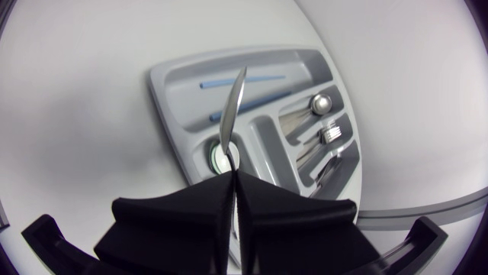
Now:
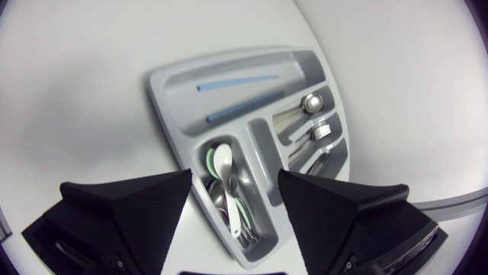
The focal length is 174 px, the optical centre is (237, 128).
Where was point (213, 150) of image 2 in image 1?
[216, 148]
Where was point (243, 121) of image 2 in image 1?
[247, 117]
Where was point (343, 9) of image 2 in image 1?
[347, 10]
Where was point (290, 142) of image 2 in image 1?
[299, 142]
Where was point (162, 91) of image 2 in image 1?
[162, 85]
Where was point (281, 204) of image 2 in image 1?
hidden
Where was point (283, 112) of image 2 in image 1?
[290, 113]
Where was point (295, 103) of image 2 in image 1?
[303, 104]
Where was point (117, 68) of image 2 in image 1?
[119, 65]
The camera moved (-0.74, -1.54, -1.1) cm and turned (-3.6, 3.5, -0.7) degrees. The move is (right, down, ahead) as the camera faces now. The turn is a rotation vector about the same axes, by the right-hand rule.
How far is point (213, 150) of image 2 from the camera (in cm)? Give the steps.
In image 1: (216, 148)
Lens distortion: small
Without the rotation = (216, 148) rotated by (3.6, -3.5, 0.7) degrees = (205, 137)
Disparity in y = 137 - 150 = -13 px
Pixels from centre = 137 - 128 = 9 px
Depth = (focal length * move down - pixels from centre * move ahead) / disparity = (174 * (-1.54) - 9 * (-1.1)) / (-13) = (-267.96 - (-9.9)) / (-13) = -258.06 / (-13) = 19.9 cm
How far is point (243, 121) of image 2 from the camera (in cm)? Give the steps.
In image 1: (247, 117)
Lens distortion: small
Without the rotation = (247, 117) rotated by (3.6, -3.5, 0.7) degrees = (237, 106)
Disparity in y = 106 - 121 = -15 px
Pixels from centre = 106 - 128 = -22 px
Depth = (focal length * move down - pixels from centre * move ahead) / disparity = (174 * (-1.54) - (-22) * (-1.1)) / (-15) = (-267.96 - 24.2) / (-15) = -292.16 / (-15) = 19.5 cm
